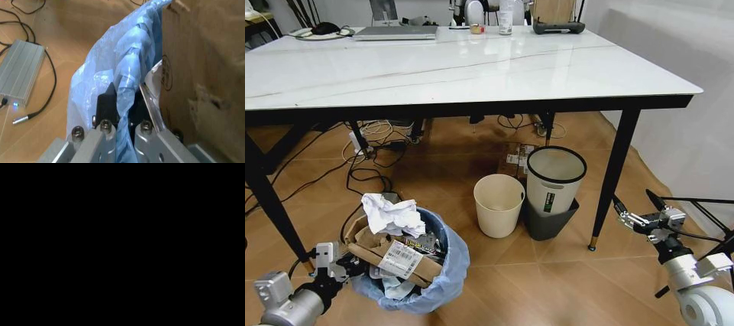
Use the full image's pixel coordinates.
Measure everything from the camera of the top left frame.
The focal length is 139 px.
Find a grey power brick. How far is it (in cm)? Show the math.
Location: (15, 77)
Endpoints: (6, 96), (27, 42)
Size in pixels = √((27 - 6)² + (96 - 42)²) = 58 px
Real size ≈ 24.4 cm
Distance = focal length × real size / size in pixels = 139 × 24.4 / 58 = 58.5 cm
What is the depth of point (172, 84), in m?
0.101
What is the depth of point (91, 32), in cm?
92.2
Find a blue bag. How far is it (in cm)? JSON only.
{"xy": [99, 73], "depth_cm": 14.7}
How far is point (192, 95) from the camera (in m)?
0.082
